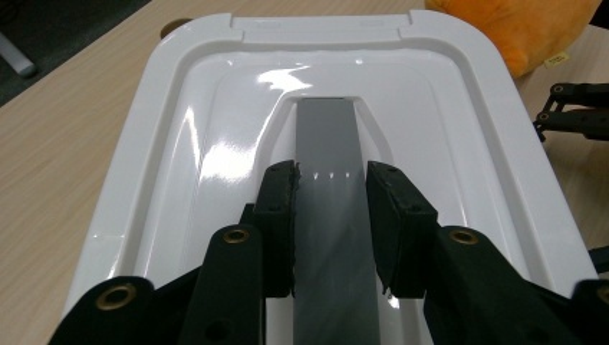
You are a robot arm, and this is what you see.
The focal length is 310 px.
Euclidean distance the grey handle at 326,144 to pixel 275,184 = 4 centimeters.
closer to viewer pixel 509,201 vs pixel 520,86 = Pixel 509,201.
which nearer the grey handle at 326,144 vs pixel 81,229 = The grey handle at 326,144.
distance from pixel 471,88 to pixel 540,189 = 7 centimeters.
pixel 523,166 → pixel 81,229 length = 32 centimeters.
